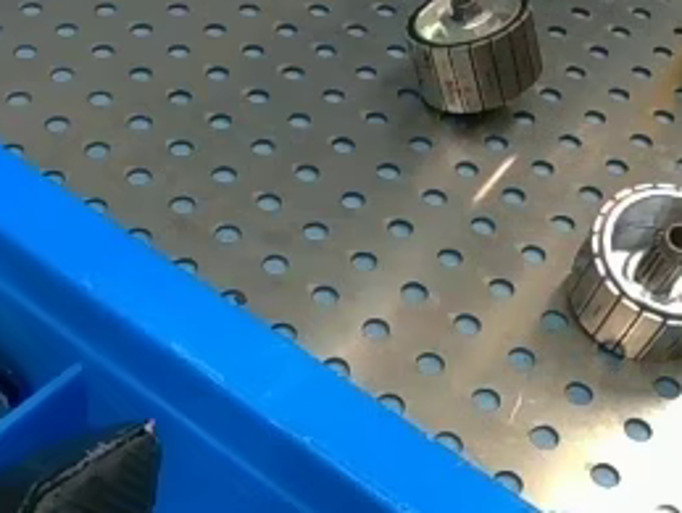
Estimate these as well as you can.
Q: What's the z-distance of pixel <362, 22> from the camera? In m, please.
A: It's 0.357 m away.
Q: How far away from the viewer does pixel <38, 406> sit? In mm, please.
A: Maybe 176 mm.
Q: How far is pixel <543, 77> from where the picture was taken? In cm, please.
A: It's 34.6 cm away.
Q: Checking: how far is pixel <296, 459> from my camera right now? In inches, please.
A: It's 6.0 in away.
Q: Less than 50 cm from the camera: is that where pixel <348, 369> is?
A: Yes.
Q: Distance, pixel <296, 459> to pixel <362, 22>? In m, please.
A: My estimate is 0.232 m.
